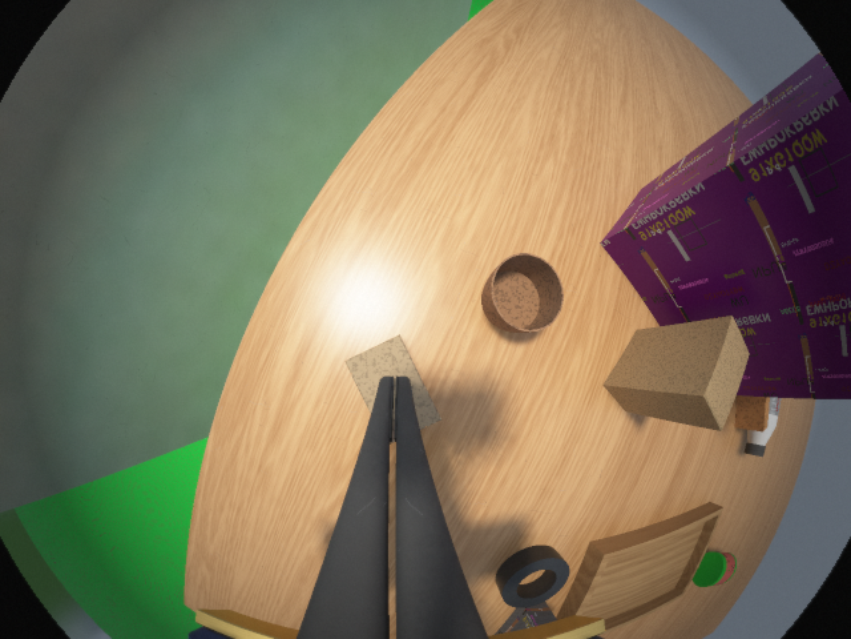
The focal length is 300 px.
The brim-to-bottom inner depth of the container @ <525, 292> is 0.03 m.
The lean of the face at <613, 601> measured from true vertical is 90°.
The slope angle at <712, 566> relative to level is 90°.
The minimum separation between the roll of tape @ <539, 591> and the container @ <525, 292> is 0.16 m.
